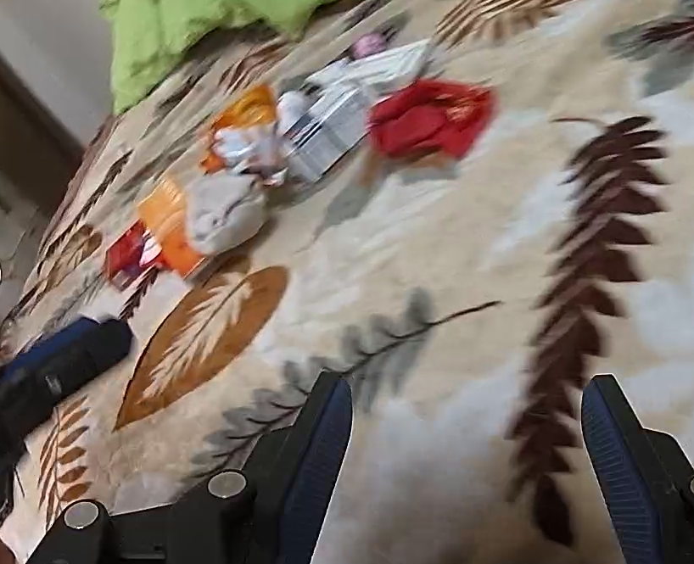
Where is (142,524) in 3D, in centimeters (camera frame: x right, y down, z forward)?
(-3.7, 4.1, 7.8)

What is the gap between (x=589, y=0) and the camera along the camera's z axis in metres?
0.350

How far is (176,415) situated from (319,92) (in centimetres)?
30.2

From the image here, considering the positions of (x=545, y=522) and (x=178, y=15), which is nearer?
(x=545, y=522)

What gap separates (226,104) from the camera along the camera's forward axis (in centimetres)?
61.9

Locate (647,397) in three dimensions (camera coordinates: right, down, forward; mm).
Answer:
(115, 48, 176)

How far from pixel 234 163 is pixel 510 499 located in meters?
0.280

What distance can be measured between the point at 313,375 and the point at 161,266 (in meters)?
0.246

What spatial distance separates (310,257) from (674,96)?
25.4cm

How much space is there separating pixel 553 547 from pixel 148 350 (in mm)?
322

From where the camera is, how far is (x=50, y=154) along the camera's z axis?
1.149m

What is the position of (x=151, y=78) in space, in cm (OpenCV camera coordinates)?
(-35.5, -33.7, 81.4)

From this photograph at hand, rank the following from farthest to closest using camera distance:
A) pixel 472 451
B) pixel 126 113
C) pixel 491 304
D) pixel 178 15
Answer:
pixel 126 113, pixel 178 15, pixel 491 304, pixel 472 451

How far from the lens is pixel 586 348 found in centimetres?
20.2

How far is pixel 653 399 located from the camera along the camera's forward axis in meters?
0.174

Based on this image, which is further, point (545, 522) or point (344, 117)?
point (344, 117)

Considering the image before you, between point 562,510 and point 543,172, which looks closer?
point 562,510

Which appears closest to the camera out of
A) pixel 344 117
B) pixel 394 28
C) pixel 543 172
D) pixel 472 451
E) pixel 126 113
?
pixel 472 451

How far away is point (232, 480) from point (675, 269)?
19.9 cm

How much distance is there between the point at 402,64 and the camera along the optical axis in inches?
15.66

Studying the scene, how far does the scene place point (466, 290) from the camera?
258mm

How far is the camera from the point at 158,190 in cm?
43.1

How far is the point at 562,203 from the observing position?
25.3 cm
